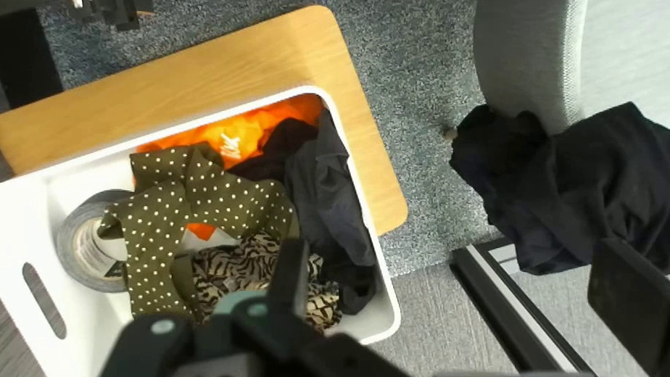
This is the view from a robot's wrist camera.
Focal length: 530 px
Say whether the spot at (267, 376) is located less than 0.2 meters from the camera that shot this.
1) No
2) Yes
2
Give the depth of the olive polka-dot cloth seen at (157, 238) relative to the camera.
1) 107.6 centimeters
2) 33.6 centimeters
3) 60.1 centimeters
3
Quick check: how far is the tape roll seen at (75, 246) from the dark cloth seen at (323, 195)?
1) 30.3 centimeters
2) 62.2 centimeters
1
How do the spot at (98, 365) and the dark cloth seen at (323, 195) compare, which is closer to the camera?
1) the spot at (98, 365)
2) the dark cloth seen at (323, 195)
2
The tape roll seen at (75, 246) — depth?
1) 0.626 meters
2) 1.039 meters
1
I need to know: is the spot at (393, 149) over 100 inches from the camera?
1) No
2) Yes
1
